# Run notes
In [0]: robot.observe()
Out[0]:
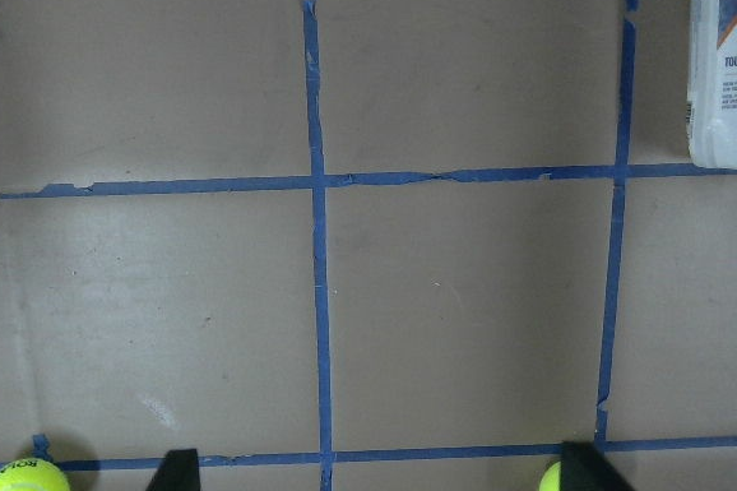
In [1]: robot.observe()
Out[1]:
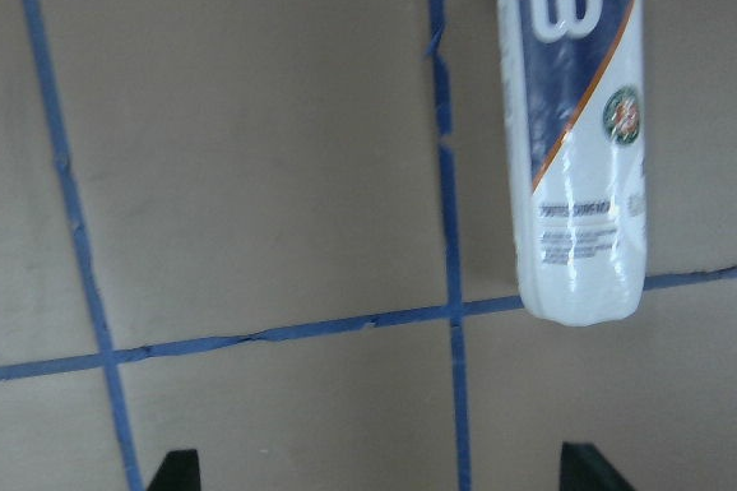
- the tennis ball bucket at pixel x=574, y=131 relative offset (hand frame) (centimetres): right 12; up 11; forward 17
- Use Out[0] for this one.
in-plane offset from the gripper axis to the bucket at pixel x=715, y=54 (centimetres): right 25; up 17
